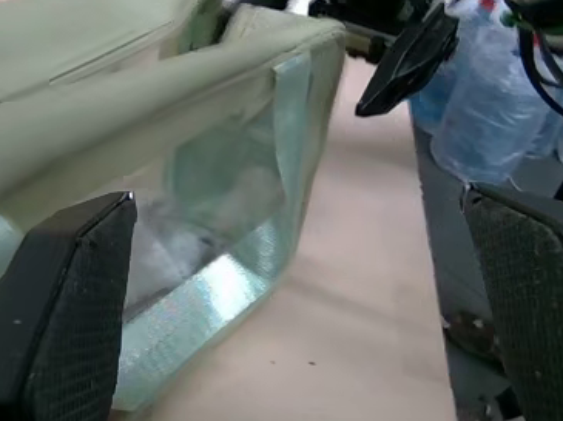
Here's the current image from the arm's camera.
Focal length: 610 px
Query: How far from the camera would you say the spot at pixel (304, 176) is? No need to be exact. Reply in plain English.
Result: The depth of the spot at pixel (304, 176) is 27cm.
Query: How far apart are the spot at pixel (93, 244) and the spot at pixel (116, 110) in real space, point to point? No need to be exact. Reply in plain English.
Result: The spot at pixel (93, 244) and the spot at pixel (116, 110) are 9cm apart.
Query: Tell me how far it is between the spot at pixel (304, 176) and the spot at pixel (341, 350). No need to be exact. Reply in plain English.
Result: The spot at pixel (304, 176) and the spot at pixel (341, 350) are 9cm apart.
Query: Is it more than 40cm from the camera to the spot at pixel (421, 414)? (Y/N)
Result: N
